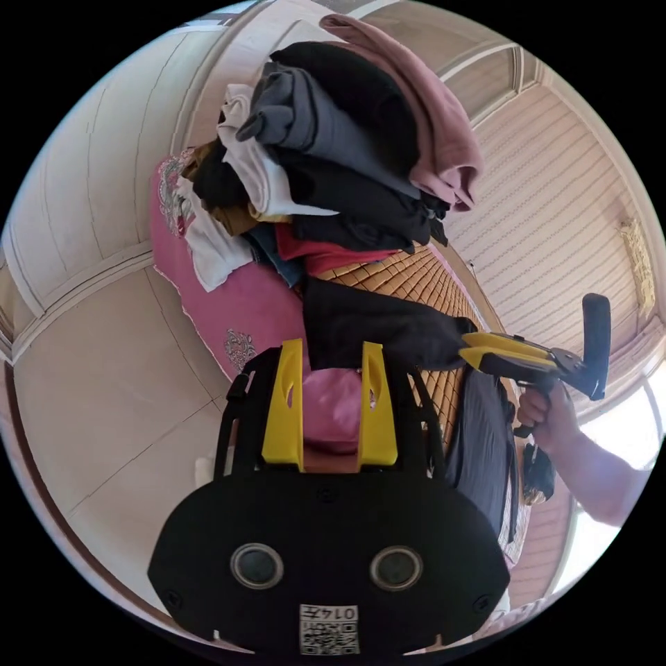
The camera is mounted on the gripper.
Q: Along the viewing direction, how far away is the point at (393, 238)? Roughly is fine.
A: approximately 0.27 metres
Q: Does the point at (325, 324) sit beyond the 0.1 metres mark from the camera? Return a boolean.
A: true
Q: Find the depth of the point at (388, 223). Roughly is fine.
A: approximately 0.22 metres
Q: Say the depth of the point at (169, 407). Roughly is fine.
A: approximately 0.51 metres
